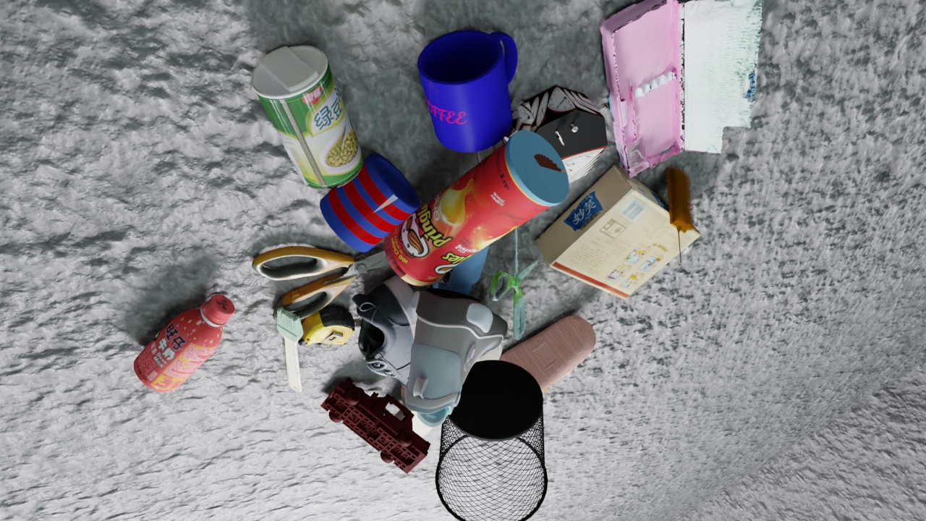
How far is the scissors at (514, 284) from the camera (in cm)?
88.5
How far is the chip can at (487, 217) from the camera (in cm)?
71.4
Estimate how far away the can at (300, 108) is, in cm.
60.8
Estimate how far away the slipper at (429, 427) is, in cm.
106.5
